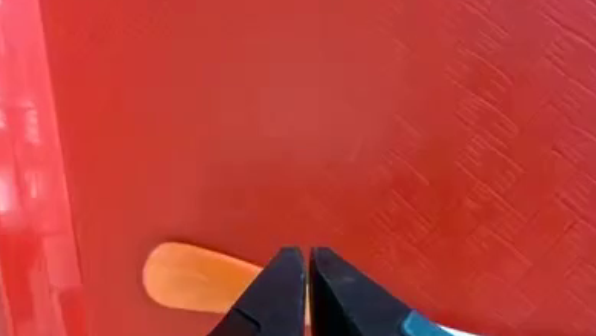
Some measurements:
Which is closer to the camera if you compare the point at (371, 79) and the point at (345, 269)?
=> the point at (345, 269)
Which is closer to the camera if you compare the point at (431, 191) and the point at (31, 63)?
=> the point at (431, 191)
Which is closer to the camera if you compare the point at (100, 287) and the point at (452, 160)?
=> the point at (452, 160)
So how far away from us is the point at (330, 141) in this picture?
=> 5.6 inches
